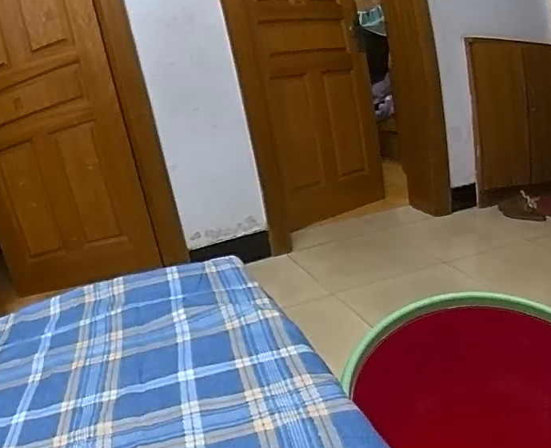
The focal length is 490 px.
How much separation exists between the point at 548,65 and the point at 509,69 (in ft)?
1.015

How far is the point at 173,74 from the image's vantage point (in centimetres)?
185.7

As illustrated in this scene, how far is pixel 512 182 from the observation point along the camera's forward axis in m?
2.520

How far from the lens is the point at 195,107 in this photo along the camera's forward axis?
75.58 inches

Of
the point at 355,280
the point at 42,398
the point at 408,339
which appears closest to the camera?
the point at 42,398

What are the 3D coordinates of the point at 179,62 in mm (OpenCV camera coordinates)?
(-349, -653, 1853)

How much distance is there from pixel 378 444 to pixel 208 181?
1.793 metres

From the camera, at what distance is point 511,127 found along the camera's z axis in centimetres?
242.0

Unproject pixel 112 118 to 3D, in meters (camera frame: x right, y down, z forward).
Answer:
(-0.671, -0.478, 2.014)

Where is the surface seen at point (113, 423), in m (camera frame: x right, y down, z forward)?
(-0.120, 0.144, 0.328)

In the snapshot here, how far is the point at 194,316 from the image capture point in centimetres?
47.3

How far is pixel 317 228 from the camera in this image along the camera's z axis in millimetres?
2459

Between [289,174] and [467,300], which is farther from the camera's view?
[289,174]

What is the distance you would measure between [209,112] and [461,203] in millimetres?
1378

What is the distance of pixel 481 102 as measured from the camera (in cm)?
233.8

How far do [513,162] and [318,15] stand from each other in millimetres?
1253

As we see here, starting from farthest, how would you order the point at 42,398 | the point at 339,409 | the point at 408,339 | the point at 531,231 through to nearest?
the point at 531,231 > the point at 408,339 > the point at 42,398 > the point at 339,409

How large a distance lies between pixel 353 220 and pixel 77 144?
1.368 m

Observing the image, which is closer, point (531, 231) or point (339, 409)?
point (339, 409)

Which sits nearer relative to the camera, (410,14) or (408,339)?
(408,339)

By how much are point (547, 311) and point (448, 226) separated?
194.9 centimetres

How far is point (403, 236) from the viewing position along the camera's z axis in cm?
220.2

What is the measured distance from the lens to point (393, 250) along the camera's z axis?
2.054 m
